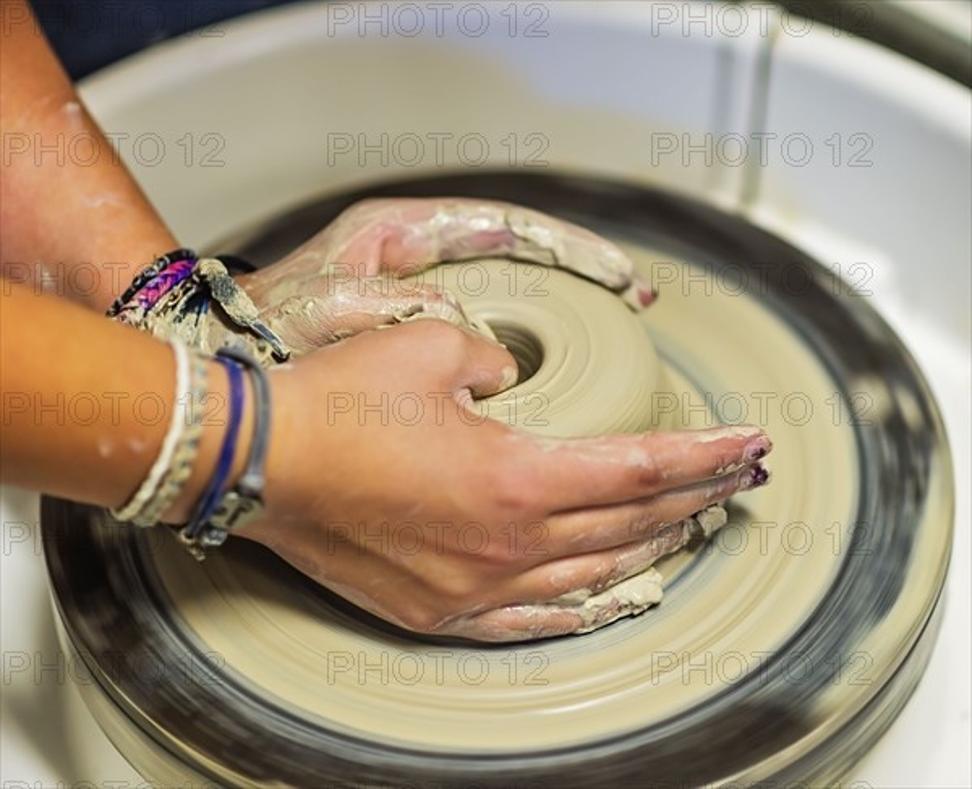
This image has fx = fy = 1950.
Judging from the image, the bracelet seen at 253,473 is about 2.5 inches long.
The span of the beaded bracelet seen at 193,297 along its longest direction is 2.5 inches.
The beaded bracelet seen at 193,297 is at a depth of 28.7 inches.
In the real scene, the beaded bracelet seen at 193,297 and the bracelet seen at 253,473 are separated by 5.1 inches, point to point.
